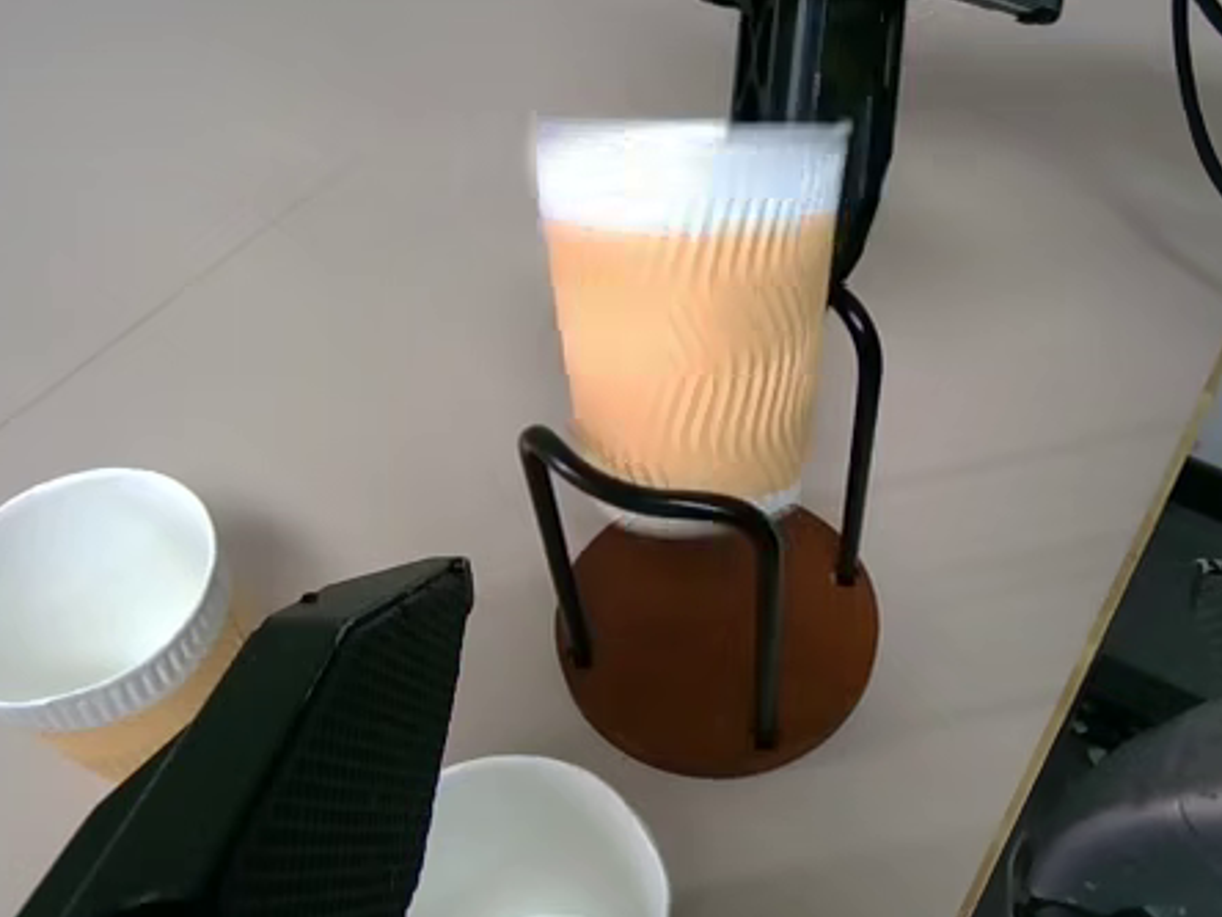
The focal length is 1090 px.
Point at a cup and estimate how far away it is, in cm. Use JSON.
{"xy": [81, 618], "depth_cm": 30.8}
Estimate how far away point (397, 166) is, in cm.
51.9
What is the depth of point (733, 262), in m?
0.23
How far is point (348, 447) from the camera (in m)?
0.42
